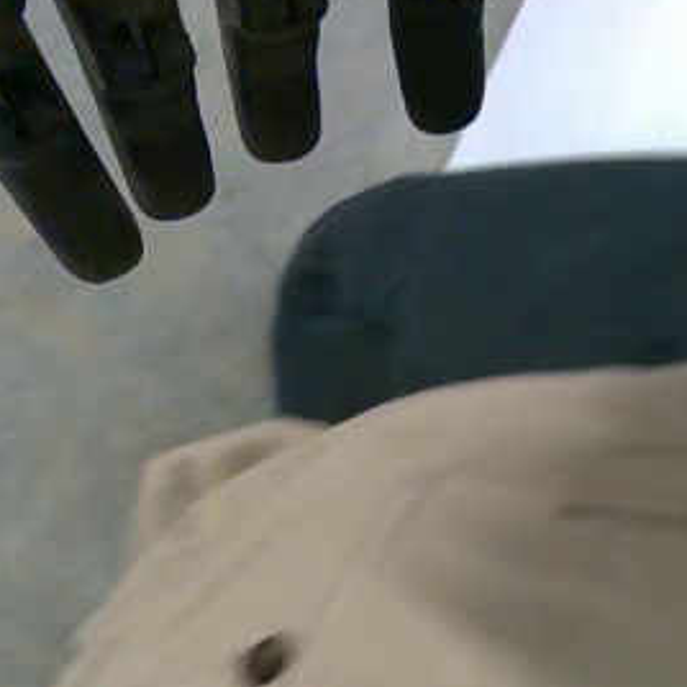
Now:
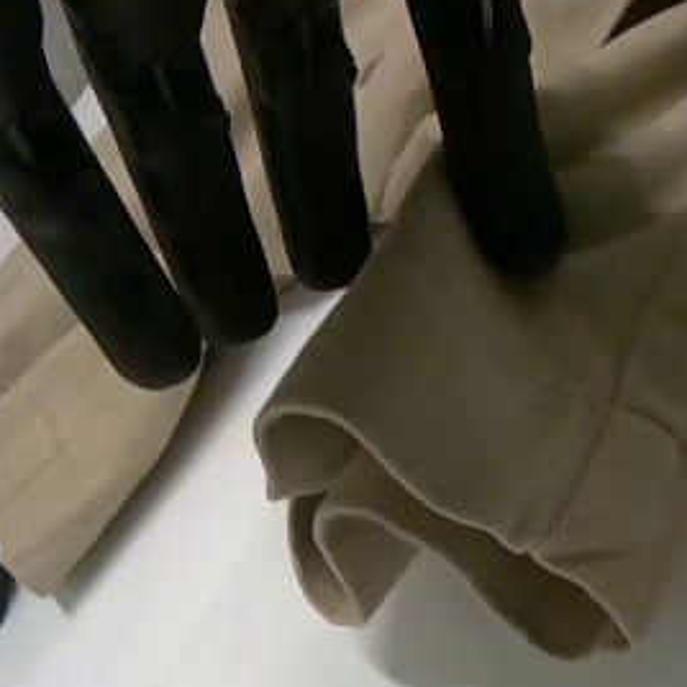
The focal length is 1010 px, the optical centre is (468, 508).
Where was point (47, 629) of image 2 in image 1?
out of view
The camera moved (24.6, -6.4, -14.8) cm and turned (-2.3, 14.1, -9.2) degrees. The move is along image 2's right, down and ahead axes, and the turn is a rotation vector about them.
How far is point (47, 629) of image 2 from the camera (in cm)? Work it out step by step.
Match in image 1: out of view, so can't triangulate
Depth by eye ≈ 30.4 cm
